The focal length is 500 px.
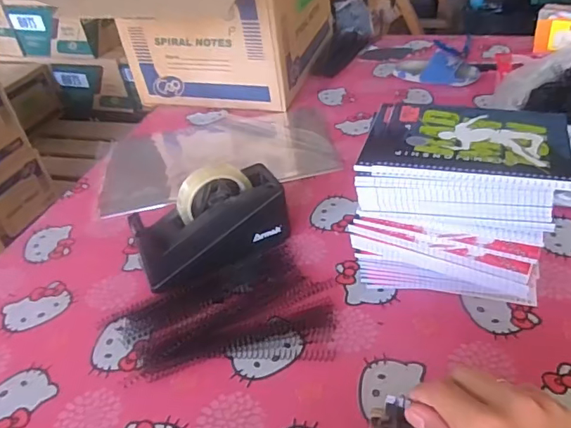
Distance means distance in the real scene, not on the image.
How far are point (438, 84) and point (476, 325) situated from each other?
2.035ft

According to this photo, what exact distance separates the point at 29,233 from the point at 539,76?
81.6cm

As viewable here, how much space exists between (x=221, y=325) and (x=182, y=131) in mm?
604

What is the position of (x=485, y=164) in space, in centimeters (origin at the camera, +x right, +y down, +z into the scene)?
(20.6, -5.1, 50.4)

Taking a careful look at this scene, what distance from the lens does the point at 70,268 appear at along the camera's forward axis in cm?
73.7

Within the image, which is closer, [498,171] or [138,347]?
[498,171]

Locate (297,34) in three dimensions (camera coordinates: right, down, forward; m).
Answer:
(0.026, -0.383, 1.054)

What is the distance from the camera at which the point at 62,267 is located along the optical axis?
2.440 ft

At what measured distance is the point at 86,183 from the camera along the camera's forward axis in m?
0.91

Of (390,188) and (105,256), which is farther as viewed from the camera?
(105,256)

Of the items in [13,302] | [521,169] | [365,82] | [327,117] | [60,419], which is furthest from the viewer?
[365,82]

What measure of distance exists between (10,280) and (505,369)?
2.156 ft

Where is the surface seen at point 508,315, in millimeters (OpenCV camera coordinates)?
(257, 117, 565)

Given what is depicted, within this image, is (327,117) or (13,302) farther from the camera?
(327,117)

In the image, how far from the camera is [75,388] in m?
0.57

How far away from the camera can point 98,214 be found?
0.83 metres

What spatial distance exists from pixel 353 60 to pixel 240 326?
31.55 inches

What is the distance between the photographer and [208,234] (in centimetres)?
65.0

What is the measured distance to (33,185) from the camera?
2122 mm

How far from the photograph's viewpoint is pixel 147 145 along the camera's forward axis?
1.04 meters

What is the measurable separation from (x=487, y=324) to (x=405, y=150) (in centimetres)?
22.0

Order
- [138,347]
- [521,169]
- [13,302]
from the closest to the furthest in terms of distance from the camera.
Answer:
[521,169], [138,347], [13,302]

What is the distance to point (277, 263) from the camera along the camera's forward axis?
668mm
